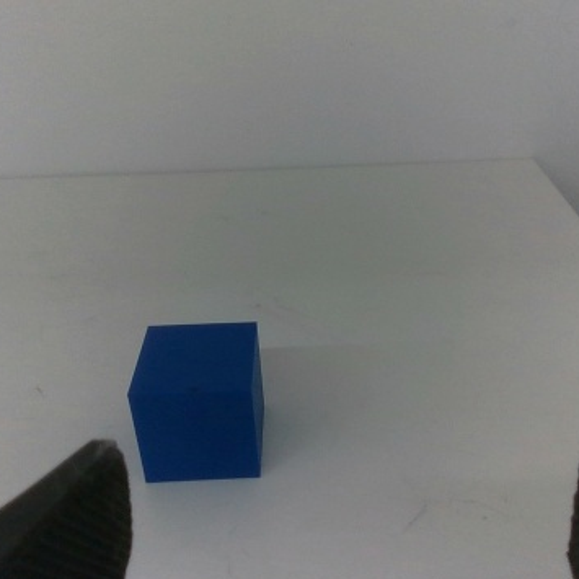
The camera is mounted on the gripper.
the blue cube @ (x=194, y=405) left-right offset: Left: 5cm.
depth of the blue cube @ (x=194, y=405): 30cm.
